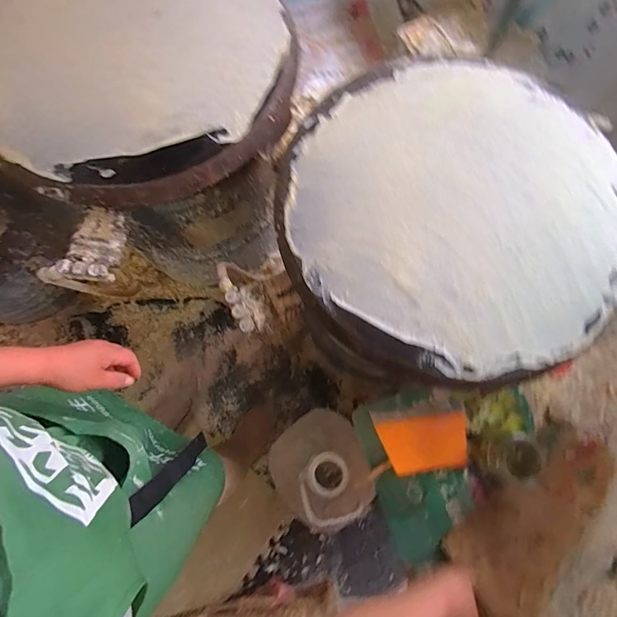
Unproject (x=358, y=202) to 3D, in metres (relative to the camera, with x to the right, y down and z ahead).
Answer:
(0.089, -0.187, 0.659)

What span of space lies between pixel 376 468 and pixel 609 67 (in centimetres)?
132.8

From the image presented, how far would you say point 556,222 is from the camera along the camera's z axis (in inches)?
25.30

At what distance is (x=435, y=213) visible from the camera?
2.125 ft

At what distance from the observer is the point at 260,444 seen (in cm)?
128.2

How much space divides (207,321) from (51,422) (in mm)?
939

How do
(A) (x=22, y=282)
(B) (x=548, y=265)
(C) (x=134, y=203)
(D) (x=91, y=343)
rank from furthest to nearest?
(A) (x=22, y=282) → (C) (x=134, y=203) → (B) (x=548, y=265) → (D) (x=91, y=343)

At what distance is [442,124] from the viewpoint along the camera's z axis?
0.685 m

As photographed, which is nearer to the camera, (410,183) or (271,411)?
(410,183)

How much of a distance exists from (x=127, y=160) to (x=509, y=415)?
2.972ft

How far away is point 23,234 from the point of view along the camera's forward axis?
1.078 metres

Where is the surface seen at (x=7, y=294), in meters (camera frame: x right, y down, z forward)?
(-0.916, -0.041, 1.164)

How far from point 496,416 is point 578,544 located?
0.857ft

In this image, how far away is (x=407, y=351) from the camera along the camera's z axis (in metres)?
0.604

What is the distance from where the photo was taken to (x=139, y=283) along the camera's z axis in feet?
4.550

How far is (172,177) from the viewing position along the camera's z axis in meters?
0.692

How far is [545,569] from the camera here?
1.929 ft

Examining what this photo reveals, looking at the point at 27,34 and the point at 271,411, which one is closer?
the point at 27,34

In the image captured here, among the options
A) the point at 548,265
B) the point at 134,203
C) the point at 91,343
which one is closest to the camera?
the point at 91,343

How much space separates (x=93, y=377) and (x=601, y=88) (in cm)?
152.8

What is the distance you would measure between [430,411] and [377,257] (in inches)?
14.52

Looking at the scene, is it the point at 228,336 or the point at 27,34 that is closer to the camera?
the point at 27,34

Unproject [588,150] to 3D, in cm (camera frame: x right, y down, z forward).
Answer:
(51.7, -29.1, 68.2)
